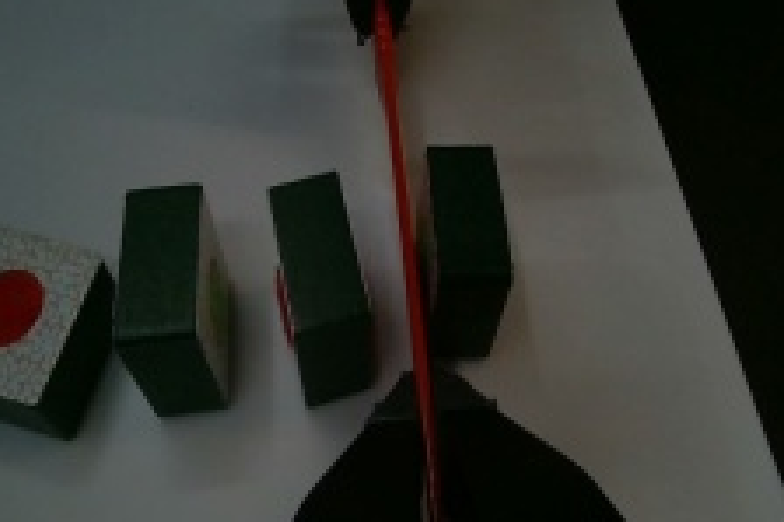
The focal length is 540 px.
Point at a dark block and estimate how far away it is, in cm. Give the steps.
Location: (327, 303)
Endpoints: (285, 297), (363, 278)
Size in the image = √((363 - 285)² + (297 - 278)²) = 80 px
Physical size ≈ 1.9 cm
Depth = focal length × physical size / size in the image = 540 × 1.9 / 80 = 12.8 cm
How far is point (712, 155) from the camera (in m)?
0.20
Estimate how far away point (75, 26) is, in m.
0.20
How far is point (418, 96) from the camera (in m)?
0.20
